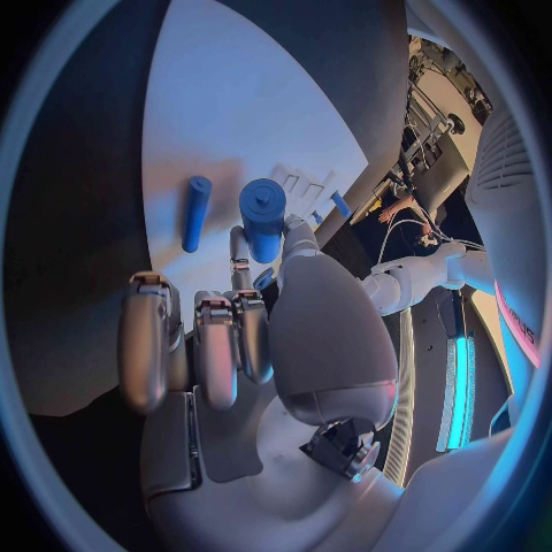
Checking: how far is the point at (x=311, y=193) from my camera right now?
The point at (x=311, y=193) has a depth from the camera of 0.164 metres.
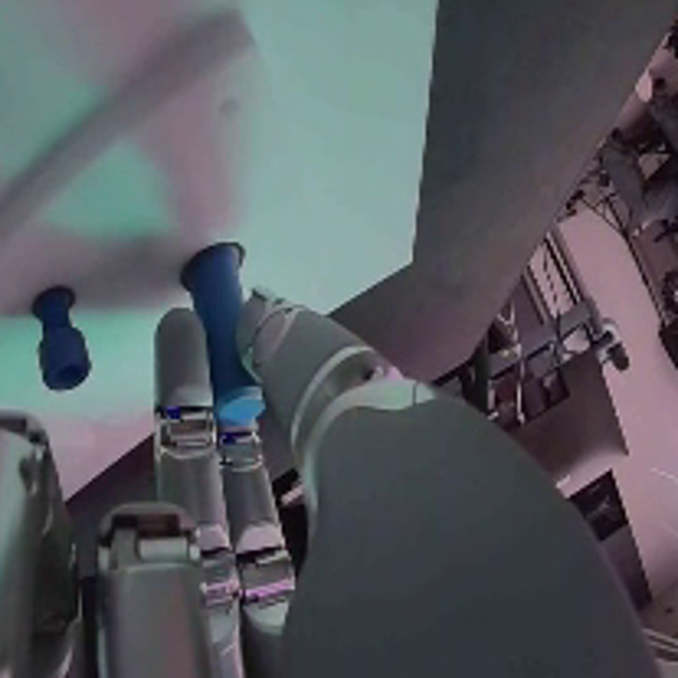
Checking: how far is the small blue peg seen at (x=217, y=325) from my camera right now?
The small blue peg seen at (x=217, y=325) has a depth from the camera of 0.133 metres.
